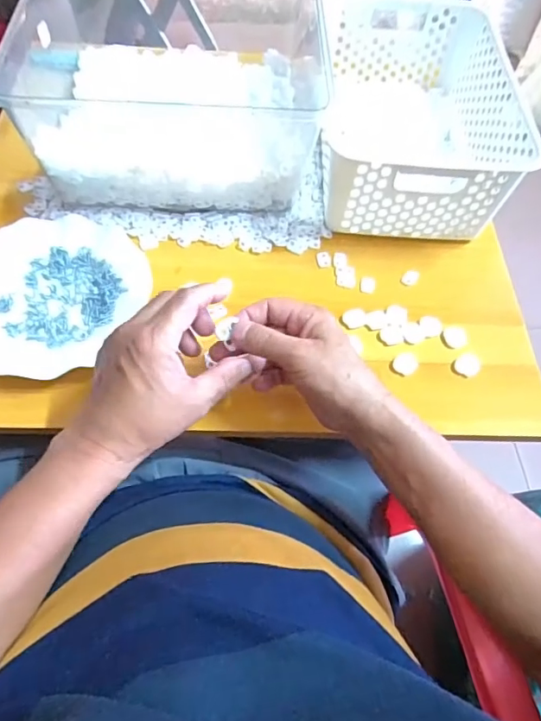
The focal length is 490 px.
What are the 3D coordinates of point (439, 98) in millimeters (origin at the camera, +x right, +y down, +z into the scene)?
(226, -351, 673)

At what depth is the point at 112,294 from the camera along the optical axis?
1.582 feet

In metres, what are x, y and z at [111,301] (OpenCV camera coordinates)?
(-0.155, -0.057, 0.479)

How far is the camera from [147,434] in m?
0.342

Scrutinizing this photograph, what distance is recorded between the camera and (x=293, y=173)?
0.509 meters

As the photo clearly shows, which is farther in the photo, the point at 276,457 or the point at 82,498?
the point at 276,457

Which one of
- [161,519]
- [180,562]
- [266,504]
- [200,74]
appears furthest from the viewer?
[200,74]

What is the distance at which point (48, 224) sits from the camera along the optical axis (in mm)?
512

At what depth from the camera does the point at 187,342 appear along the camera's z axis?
408 millimetres

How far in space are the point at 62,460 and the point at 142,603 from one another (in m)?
0.110

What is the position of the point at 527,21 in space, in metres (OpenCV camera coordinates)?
(0.847, -1.119, 1.670)

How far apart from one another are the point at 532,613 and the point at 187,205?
0.479m

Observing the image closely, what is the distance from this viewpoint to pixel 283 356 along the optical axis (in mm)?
370

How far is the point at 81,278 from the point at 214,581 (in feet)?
1.102

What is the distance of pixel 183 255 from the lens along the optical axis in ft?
1.739

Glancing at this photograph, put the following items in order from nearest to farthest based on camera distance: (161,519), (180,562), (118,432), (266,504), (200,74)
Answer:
(180,562) < (118,432) < (161,519) < (266,504) < (200,74)

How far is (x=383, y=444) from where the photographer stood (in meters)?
0.365

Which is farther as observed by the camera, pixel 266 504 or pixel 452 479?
pixel 266 504

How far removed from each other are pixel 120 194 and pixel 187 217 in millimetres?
73

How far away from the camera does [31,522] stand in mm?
309

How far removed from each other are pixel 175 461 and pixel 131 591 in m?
0.156

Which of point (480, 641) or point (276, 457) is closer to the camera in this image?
point (480, 641)

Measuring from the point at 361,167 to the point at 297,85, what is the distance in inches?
9.17
